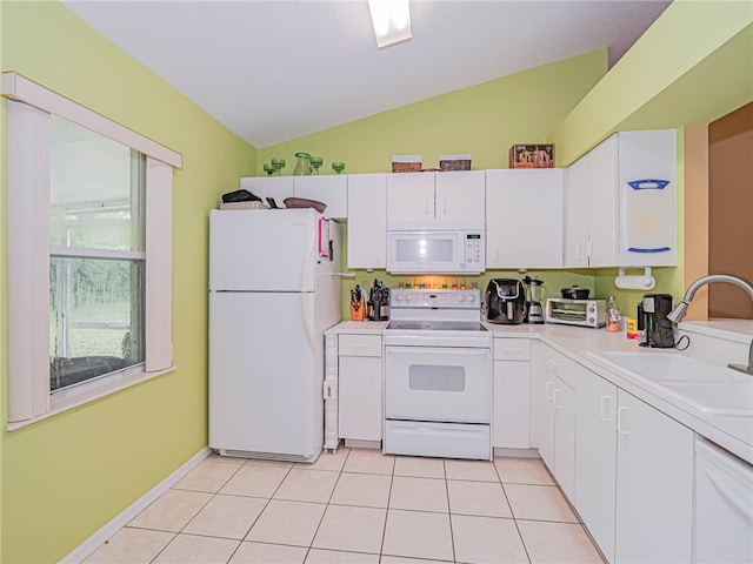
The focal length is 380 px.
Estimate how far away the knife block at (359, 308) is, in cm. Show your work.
Endpoints: (362, 296), (363, 321)
Physical span ≈ 20.5 cm
Span in the image = √((363 - 362)² + (321 - 296)²) = 25 px
Distance = focal length × physical span / span in the image = 380 × 20.5 / 25 = 311.6 cm
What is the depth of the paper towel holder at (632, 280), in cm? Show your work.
Endpoints: (614, 281), (655, 281)
Physical span ≈ 23.9 cm
Span in the image = 655 - 614 = 41 px
Distance = focal length × physical span / span in the image = 380 × 23.9 / 41 = 221.5 cm
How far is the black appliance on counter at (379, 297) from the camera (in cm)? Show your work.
Endpoints: (377, 279), (376, 321)
Physical span ≈ 34.6 cm
Span in the image = √((377 - 376)² + (321 - 279)²) = 42 px
Distance = focal length × physical span / span in the image = 380 × 34.6 / 42 = 313.0 cm
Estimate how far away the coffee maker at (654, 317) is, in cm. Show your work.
Endpoints: (654, 293), (658, 348)
Physical span ≈ 27.5 cm
Span in the image = √((658 - 654)² + (348 - 293)²) = 55 px
Distance = focal length × physical span / span in the image = 380 × 27.5 / 55 = 190.0 cm
